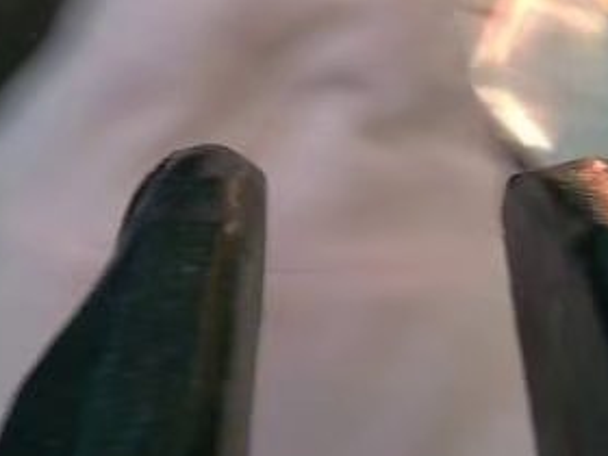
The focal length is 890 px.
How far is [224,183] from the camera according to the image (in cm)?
8.4

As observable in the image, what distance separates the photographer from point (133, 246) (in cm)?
7.5

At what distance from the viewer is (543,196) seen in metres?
0.09

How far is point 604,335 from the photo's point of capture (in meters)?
0.07

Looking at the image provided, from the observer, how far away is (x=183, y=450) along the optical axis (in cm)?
5.8

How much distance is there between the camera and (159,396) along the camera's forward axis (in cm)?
6.0

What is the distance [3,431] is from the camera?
0.202ft

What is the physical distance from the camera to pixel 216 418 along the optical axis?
61 millimetres
